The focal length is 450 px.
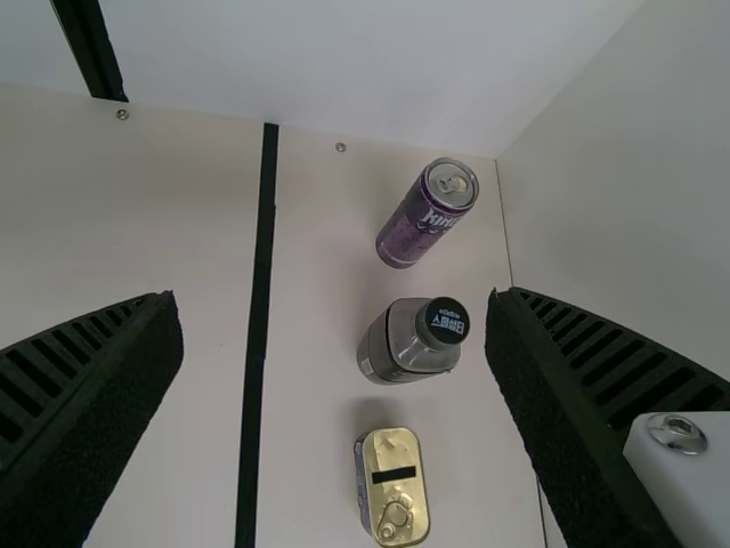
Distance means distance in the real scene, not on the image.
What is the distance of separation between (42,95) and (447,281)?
0.51 meters

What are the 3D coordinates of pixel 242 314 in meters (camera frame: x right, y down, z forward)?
(-0.129, 0.043, 0.468)

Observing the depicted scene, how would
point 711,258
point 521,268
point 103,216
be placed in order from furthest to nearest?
point 521,268
point 103,216
point 711,258

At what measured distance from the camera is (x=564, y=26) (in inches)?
17.10

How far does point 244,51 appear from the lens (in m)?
0.46

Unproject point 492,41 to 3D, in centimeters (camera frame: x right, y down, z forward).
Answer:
(12.8, -23.5, 45.1)

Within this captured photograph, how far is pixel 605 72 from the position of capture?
449 millimetres

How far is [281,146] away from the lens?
21.70 inches

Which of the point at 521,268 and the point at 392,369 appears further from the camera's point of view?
the point at 521,268

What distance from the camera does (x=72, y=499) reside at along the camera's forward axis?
6.3 centimetres

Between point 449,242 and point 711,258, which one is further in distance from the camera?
point 449,242

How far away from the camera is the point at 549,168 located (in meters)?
0.53

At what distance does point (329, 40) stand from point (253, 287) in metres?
0.26

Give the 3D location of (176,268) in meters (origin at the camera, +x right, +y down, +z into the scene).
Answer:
(-0.198, -0.005, 0.467)

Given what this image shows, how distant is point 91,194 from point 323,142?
0.885 ft

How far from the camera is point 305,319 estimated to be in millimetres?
485

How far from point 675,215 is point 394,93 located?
313 millimetres

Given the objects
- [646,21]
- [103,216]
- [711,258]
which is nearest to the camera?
[711,258]

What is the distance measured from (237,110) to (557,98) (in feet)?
1.24

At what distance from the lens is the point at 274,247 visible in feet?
1.65

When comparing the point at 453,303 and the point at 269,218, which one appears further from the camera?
the point at 269,218

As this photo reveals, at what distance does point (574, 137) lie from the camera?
48.9 centimetres

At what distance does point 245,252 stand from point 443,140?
0.30m
